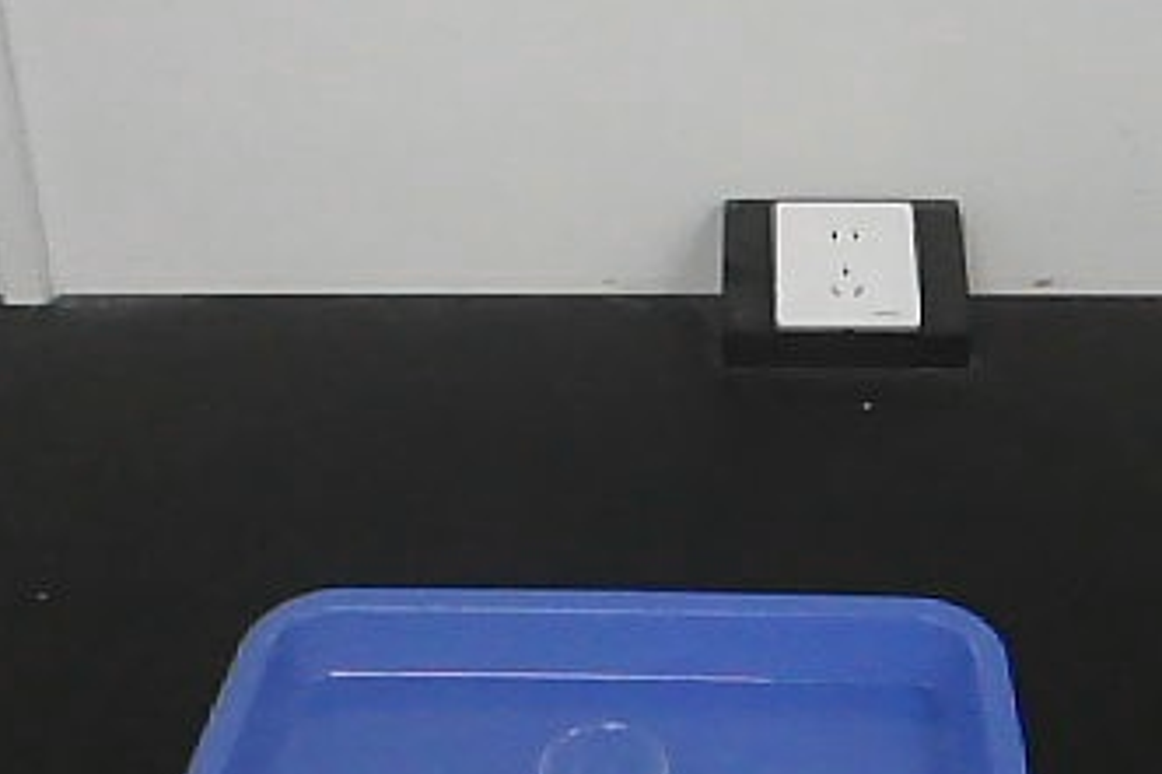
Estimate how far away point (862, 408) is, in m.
0.994
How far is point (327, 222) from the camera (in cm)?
107.1
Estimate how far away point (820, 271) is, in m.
1.021
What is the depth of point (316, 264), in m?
1.088
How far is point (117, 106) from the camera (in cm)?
104.5
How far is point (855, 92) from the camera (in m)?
1.046
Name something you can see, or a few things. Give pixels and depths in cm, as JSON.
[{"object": "blue plastic tray", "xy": [376, 768], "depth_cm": 72.5}]
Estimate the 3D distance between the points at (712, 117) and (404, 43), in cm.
19.0
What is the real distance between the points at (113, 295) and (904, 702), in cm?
60.2
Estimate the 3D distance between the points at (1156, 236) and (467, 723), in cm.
54.3
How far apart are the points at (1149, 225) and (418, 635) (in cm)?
53.1
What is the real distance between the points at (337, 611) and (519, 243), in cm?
35.2
